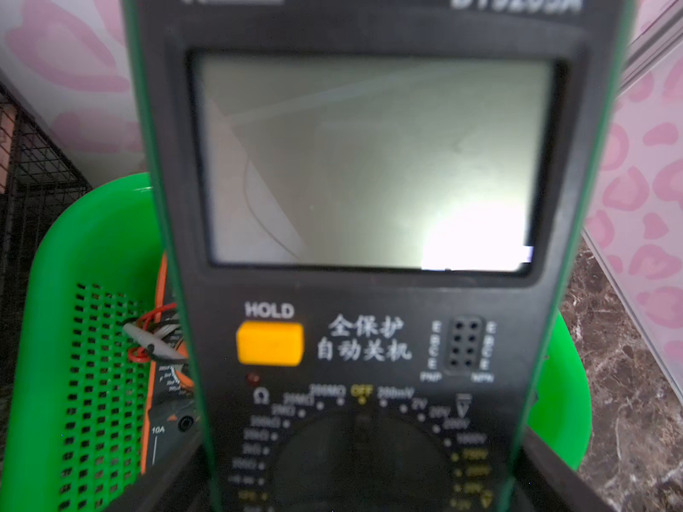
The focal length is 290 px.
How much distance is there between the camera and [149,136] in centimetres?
5.0

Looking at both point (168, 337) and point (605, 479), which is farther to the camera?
point (605, 479)

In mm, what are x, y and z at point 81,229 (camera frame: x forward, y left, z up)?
(200, 171, 17)

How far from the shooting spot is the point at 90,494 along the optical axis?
18.2 cm

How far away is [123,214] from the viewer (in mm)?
210

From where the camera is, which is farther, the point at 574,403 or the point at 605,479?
the point at 605,479

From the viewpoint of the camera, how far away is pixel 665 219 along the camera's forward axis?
0.396 m

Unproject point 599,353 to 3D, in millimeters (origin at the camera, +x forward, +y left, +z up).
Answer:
(351, -335, -118)

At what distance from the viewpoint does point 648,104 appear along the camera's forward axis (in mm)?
389

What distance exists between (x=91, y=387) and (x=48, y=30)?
215 mm

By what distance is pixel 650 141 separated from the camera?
1.292ft

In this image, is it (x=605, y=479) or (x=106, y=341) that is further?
(x=605, y=479)

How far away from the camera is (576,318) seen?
1.192 feet

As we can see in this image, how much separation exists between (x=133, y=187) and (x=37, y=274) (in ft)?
0.241

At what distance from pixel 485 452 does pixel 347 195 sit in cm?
5.3

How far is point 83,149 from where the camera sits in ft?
0.877

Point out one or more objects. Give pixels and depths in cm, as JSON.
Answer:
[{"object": "multimeter", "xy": [366, 177], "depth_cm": 4.6}, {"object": "basket", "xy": [91, 248], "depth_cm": 20.4}]

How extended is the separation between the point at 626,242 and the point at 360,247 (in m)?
0.612
